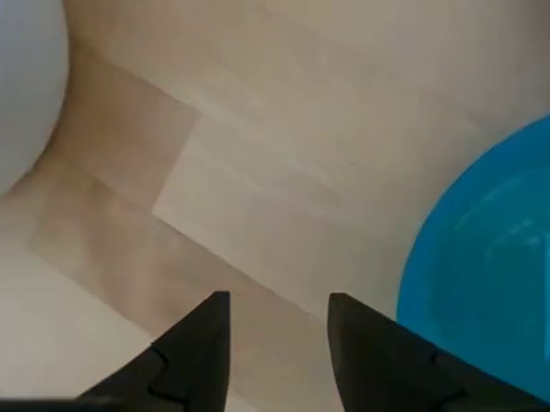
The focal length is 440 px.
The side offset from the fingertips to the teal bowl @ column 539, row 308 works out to 94 mm right.
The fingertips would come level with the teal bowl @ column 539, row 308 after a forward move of 39 mm.
